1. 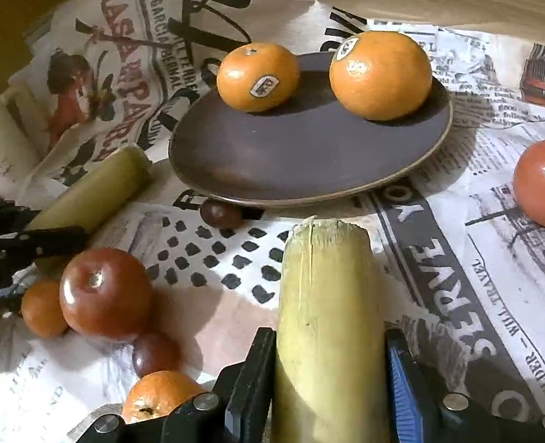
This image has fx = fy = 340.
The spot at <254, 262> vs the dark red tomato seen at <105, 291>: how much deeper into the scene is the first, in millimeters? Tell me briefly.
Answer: By about 32mm.
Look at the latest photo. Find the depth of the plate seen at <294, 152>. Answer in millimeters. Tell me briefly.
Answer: Approximately 212mm.
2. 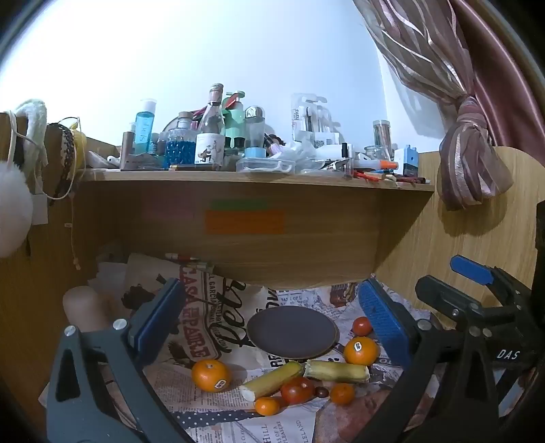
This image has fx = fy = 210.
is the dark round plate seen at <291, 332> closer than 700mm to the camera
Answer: Yes
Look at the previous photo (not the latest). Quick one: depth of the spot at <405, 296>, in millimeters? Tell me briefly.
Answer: Maybe 134mm.
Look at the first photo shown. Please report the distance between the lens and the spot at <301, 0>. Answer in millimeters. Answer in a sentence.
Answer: It's about 283mm away.
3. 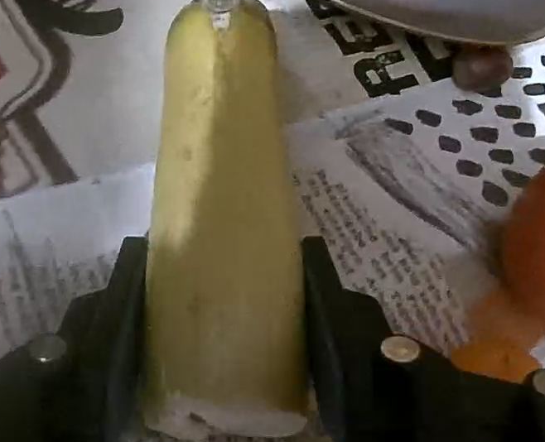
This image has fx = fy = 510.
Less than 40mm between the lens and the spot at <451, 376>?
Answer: No
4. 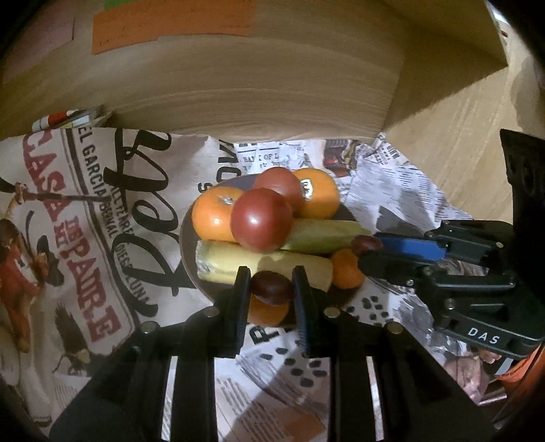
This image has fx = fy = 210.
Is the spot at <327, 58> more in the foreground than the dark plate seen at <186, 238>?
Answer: No
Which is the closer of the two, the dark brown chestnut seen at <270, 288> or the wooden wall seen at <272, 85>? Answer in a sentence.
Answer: The dark brown chestnut is closest.
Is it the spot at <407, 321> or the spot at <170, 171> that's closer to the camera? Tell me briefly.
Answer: Should be the spot at <407, 321>.
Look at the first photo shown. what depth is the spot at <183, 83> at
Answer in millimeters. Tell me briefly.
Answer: 335mm.
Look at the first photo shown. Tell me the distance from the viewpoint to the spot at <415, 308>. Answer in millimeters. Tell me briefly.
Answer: Depth: 129mm.
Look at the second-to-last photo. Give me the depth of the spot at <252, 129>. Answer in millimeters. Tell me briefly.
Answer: Close to 115mm.
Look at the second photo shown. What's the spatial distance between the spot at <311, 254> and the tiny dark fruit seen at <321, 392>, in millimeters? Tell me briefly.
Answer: 390mm
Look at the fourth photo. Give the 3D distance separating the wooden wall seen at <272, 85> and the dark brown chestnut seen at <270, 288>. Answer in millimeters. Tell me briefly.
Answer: Estimated: 275mm.
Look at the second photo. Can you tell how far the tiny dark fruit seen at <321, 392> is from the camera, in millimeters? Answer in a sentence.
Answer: I'd say 234mm.
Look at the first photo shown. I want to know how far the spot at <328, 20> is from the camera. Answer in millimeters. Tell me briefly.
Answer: About 290mm from the camera.
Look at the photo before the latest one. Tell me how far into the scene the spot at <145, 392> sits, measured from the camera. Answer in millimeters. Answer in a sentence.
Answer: The depth is 94mm.
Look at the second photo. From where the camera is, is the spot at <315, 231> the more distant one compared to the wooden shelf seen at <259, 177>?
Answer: Yes
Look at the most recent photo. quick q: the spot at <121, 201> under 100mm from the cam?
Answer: No
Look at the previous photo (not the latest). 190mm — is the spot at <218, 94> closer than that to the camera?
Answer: Yes
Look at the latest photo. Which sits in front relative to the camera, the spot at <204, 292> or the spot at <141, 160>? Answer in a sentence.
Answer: That's the spot at <204, 292>.
